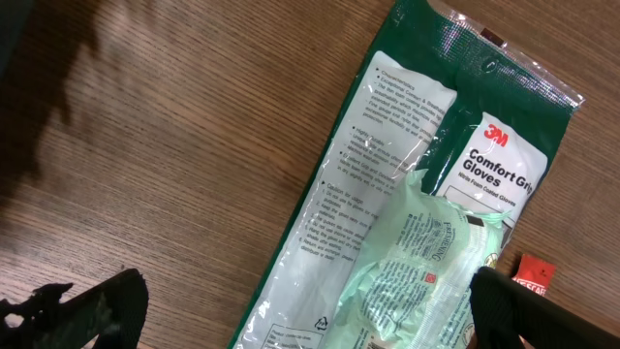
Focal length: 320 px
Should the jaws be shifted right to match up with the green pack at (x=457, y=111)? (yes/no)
yes
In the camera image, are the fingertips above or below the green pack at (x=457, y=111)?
below
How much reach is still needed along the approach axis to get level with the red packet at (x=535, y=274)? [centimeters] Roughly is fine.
8 centimeters
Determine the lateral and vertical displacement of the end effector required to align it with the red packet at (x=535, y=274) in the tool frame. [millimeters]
right: 145 millimeters / down: 74 millimeters
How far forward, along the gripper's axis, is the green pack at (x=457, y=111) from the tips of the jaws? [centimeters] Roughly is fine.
10 centimeters
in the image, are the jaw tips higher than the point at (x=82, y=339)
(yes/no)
yes
